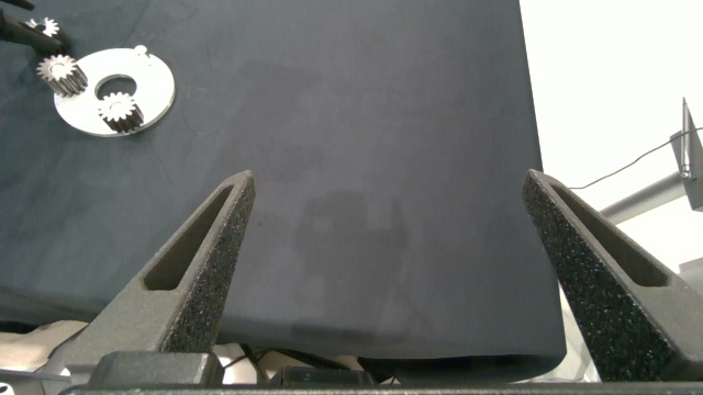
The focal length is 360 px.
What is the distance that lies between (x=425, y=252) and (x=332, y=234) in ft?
0.37

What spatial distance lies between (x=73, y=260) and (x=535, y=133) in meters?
0.60

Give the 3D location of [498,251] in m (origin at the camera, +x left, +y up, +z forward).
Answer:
(-0.173, -0.066, 0.436)

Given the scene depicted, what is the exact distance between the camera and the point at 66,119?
16.73 inches

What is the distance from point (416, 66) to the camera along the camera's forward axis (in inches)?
21.29

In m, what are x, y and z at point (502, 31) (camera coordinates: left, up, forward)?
(-0.246, 0.282, 0.598)

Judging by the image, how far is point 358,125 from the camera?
0.48m

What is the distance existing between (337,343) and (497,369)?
0.739ft

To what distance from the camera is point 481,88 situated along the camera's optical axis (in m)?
0.54

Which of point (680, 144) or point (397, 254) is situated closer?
point (397, 254)

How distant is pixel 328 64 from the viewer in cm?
52.1

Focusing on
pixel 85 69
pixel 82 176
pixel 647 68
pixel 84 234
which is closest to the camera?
pixel 84 234

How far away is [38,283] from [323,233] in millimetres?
292

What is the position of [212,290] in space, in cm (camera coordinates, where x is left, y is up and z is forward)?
(3.6, -2.3, 9.0)

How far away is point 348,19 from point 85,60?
37.1cm

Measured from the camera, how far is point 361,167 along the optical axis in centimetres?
45.9

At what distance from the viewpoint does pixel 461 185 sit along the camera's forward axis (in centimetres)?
46.7

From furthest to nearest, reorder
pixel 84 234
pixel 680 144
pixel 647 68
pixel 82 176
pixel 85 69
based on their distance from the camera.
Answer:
pixel 647 68 > pixel 680 144 > pixel 85 69 > pixel 82 176 > pixel 84 234

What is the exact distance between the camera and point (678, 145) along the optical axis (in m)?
0.71

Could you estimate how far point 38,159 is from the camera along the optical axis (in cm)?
40.9

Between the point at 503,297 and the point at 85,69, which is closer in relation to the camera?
the point at 503,297

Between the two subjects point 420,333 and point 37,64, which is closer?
point 420,333

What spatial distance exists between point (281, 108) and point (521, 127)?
0.34 metres
